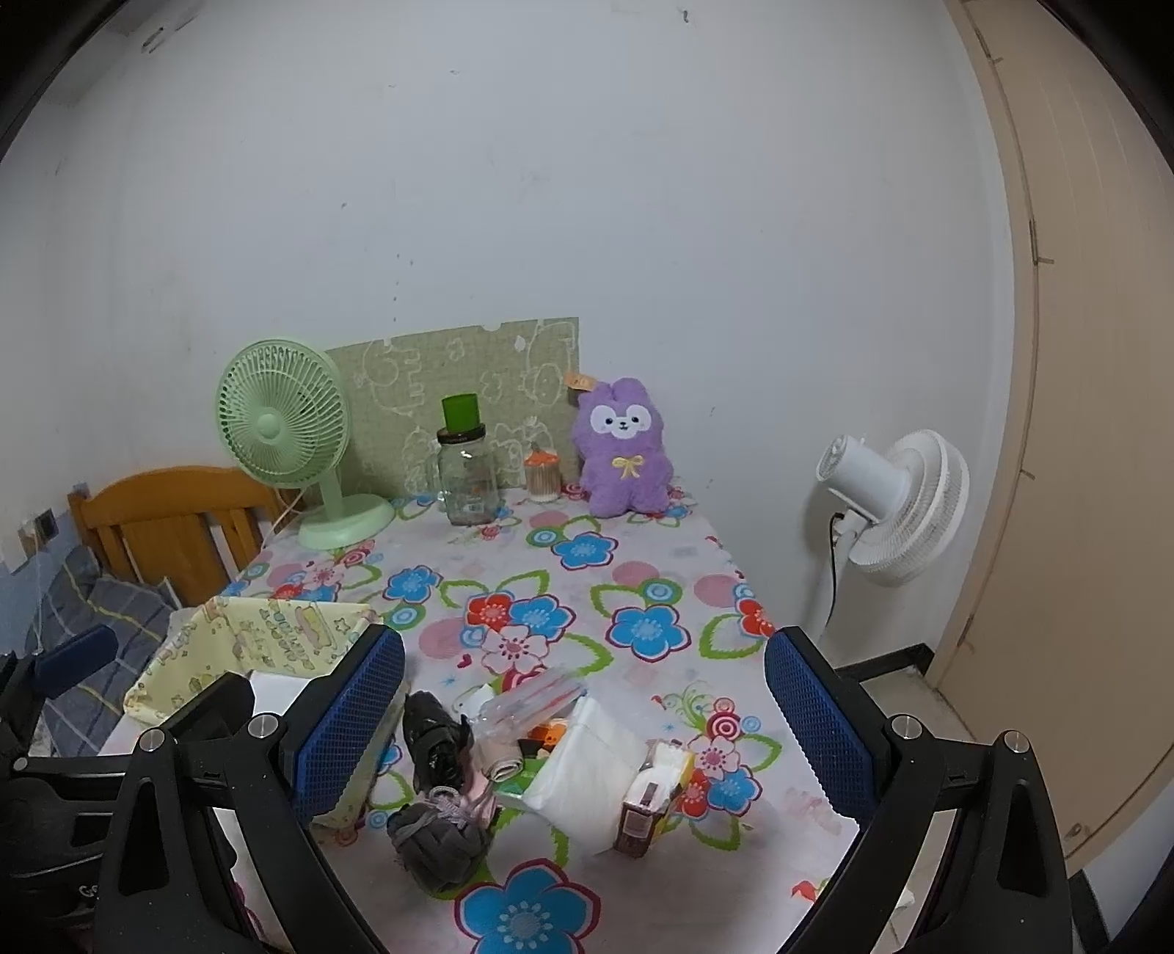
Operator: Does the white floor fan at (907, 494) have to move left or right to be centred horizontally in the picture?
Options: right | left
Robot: left
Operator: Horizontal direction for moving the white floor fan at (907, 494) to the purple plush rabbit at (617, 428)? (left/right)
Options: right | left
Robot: left
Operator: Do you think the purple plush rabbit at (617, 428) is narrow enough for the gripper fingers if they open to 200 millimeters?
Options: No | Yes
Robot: Yes
